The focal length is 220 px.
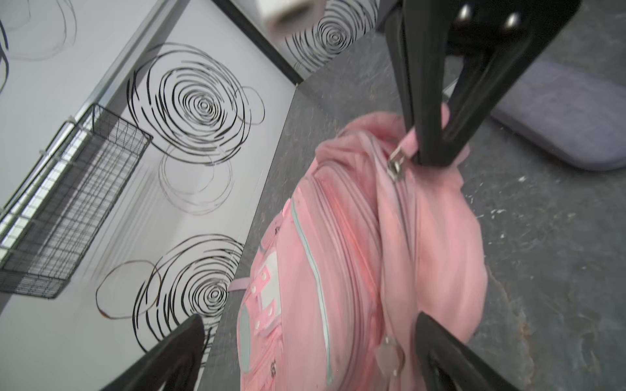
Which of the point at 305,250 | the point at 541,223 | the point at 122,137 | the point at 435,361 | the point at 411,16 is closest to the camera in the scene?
the point at 435,361

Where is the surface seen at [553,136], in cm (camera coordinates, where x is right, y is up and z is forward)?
(22.8, 5.6, 20.6)

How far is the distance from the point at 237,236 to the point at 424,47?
659 millimetres

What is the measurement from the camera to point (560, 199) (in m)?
0.210

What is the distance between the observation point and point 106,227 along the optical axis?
0.486 meters

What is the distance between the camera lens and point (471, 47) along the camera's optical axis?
111 mm

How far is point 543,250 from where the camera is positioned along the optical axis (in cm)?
20.5

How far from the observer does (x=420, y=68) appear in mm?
102

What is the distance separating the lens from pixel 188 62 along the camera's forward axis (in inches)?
24.51

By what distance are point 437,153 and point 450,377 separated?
0.094m

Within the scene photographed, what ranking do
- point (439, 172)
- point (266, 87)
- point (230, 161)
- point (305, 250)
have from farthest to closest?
point (266, 87)
point (230, 161)
point (305, 250)
point (439, 172)

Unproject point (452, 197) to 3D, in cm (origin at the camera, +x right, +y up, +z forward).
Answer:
(8.6, 0.1, 13.3)

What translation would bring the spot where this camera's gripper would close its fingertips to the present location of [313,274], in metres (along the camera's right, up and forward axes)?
(0.003, -0.005, 0.079)

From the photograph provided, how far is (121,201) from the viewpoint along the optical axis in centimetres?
50.6

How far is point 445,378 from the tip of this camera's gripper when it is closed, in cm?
5.2

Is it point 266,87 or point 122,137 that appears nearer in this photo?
point 122,137

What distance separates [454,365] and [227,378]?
21.26 inches

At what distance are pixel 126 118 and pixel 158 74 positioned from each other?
0.459 feet

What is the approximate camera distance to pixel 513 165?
24.7cm

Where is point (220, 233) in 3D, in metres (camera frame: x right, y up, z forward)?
(-0.266, -0.094, 0.641)

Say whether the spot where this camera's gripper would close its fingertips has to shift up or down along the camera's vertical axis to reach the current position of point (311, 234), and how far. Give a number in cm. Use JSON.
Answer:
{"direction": "up", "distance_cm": 2.3}

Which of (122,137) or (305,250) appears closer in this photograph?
(305,250)

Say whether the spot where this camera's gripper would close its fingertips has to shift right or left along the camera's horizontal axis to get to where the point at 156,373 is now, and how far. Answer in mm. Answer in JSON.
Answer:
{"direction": "left", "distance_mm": 45}

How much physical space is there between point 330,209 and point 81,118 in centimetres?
56.8

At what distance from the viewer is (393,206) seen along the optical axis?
0.412 feet

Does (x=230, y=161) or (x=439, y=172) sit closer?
(x=439, y=172)

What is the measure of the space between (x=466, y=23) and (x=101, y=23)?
0.738 meters
